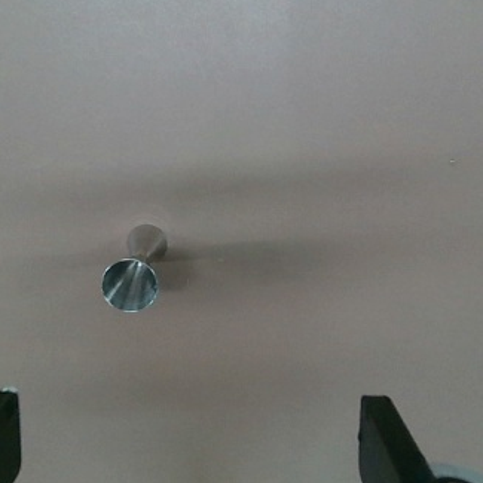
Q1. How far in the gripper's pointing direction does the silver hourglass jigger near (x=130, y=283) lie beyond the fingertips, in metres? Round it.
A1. 0.33 m

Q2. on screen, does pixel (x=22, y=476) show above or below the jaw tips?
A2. below

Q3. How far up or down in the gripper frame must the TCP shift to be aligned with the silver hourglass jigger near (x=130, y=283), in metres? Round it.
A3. 0.05 m down

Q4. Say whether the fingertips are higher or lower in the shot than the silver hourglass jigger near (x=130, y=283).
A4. lower

